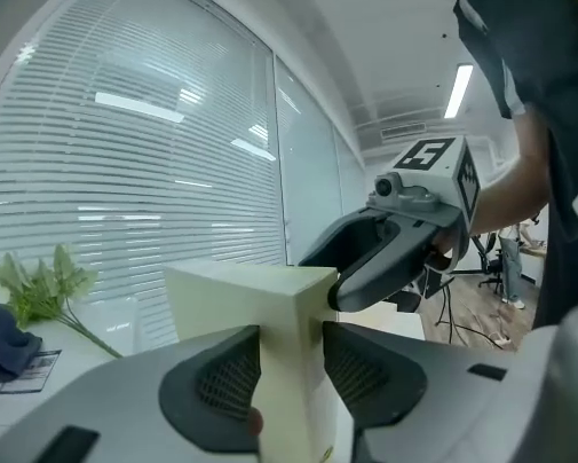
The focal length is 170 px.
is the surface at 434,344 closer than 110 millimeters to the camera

Yes.

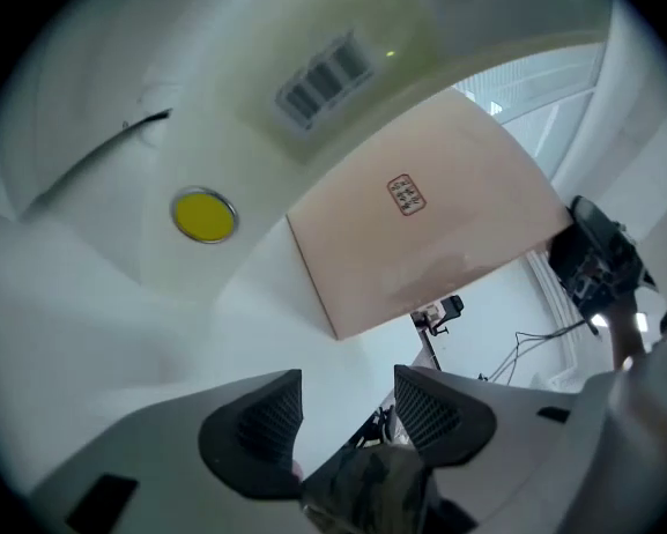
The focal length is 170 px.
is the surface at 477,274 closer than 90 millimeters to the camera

No.

